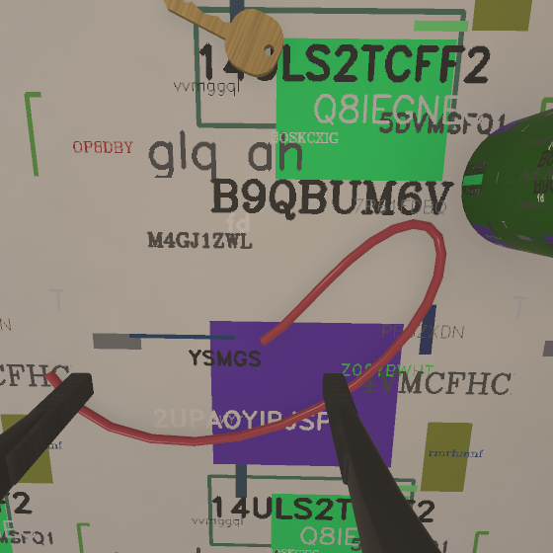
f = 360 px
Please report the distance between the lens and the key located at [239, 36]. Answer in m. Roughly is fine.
0.14 m
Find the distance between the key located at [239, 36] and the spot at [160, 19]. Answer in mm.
33 mm
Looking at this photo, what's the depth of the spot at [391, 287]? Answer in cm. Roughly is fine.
17 cm
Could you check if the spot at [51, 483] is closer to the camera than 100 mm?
No
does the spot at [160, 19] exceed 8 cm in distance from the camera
Yes
